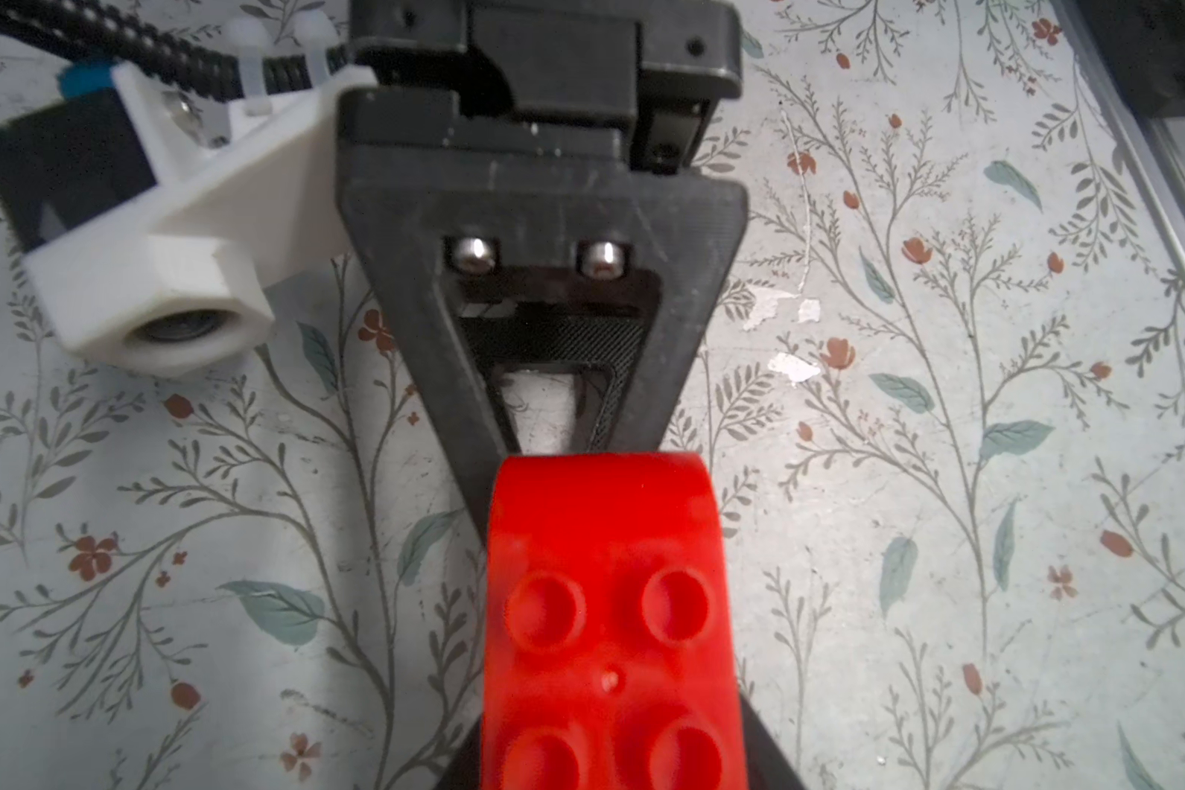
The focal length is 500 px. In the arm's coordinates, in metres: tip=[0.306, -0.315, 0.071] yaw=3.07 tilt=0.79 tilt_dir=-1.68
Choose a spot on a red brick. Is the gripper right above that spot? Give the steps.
Red brick: at (608, 642)
Going straight down, the gripper lands at: (614, 711)
Offset right in the picture ≈ -0.002 m
Offset up in the picture ≈ 0.014 m
Picture right, in the arm's axes = (cos(yaw), sin(yaw)) = (cos(3.07), sin(3.07)) = (-0.997, 0.072)
Picture up, in the arm's axes = (-sin(yaw), cos(yaw)) = (-0.072, -0.997)
Move = offset right × picture right + offset up × picture up = -0.002 × (-0.997, 0.072) + 0.014 × (-0.072, -0.997) = (0.001, -0.014) m
Goal = tip + move = (0.306, -0.315) + (0.001, -0.014) = (0.307, -0.329) m
Distance to move = √(0.001² + (-0.014)²) = 0.014 m
Lined up (within 0.02 m)? 0.014 < 0.02, so yes
